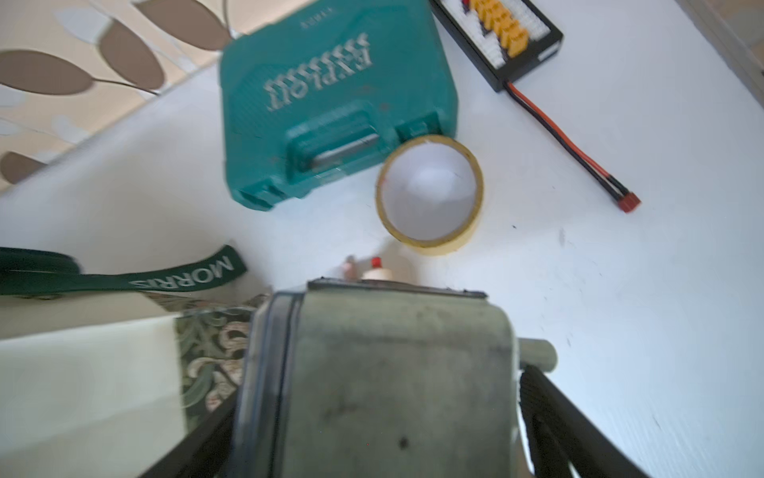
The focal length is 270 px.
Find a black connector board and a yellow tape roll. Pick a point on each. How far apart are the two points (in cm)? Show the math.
Black connector board: at (496, 33), depth ≈ 26.6 cm
Yellow tape roll: at (429, 194), depth ≈ 26.8 cm
Difference in the image plane ≈ 16.4 cm
Depth difference = 26.8 - 26.6 = 0.2 cm
Straight-line distance = sqrt(difference in the image plane^2 + depth difference^2) = sqrt(16.4^2 + 0.2^2) = 16.4 cm
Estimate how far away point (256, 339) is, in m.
0.062
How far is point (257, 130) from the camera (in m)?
0.273
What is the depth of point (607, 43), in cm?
25.8
